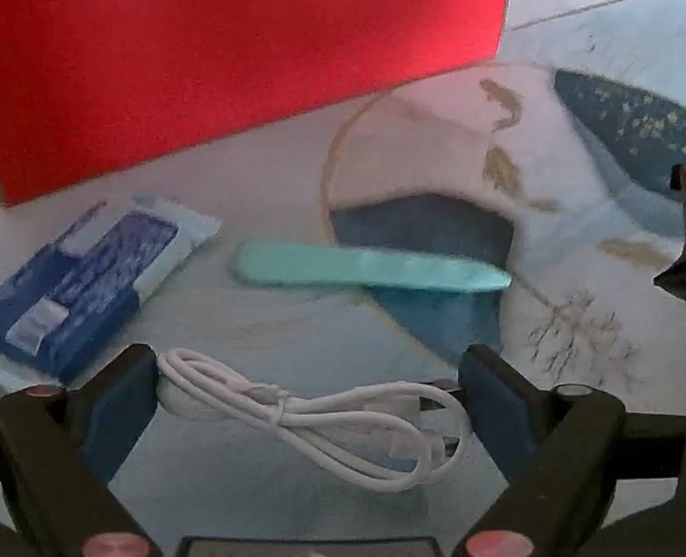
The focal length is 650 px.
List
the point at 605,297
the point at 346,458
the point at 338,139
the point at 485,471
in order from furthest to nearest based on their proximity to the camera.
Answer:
the point at 338,139, the point at 605,297, the point at 485,471, the point at 346,458

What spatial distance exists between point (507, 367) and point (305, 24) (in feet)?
0.646

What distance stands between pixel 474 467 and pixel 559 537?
11.3 centimetres

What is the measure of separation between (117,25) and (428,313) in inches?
6.07

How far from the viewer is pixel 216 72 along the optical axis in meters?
0.262

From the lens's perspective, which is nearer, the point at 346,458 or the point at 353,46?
the point at 346,458

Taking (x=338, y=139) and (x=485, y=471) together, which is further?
(x=338, y=139)

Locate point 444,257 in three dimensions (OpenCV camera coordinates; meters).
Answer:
(0.037, -0.007, 0.238)

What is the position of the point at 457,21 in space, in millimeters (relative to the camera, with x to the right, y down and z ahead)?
(62, -134, 322)

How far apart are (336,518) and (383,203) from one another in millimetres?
133

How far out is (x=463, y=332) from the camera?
21.3cm

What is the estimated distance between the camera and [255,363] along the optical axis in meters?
0.200

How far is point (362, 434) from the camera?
0.145 metres

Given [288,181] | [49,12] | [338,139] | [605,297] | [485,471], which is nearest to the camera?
[485,471]

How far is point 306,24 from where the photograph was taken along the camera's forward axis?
27.0 cm

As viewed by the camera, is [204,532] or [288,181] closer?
[204,532]

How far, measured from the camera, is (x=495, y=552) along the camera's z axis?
0.063 m

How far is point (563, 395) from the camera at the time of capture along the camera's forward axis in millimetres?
103

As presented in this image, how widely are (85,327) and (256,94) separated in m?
0.141

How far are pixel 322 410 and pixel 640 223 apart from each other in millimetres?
180

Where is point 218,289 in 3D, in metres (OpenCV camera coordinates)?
(-0.042, 0.004, 0.220)

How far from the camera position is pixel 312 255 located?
0.225 metres

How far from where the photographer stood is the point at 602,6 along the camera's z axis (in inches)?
17.41
